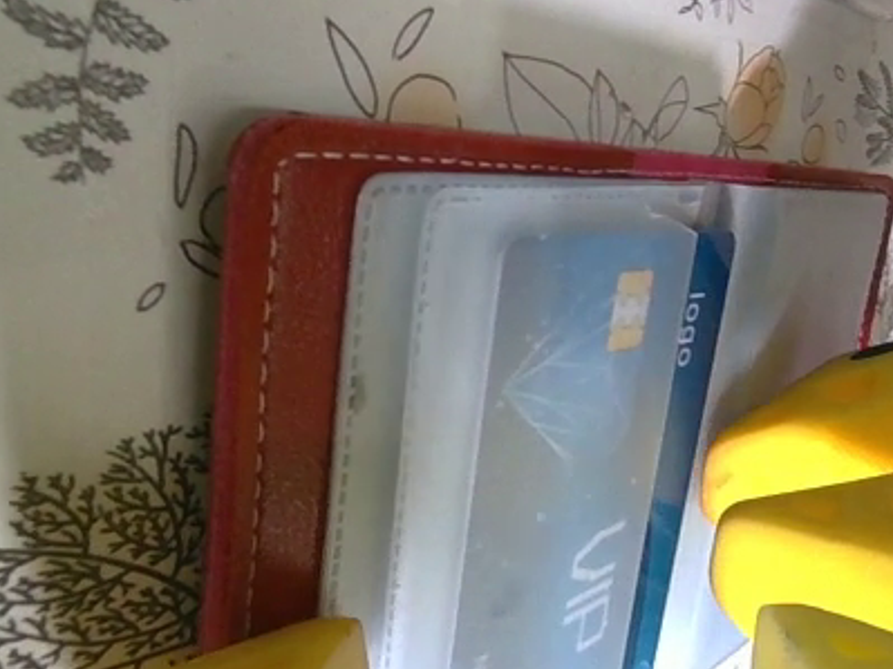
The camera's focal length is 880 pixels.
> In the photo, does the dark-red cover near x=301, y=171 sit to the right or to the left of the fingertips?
left
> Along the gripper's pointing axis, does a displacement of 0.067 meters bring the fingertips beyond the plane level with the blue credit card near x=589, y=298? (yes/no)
yes
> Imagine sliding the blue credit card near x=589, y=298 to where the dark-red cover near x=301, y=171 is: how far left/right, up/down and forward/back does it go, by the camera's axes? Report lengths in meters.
left by 0.027, up by 0.010 and back by 0.033
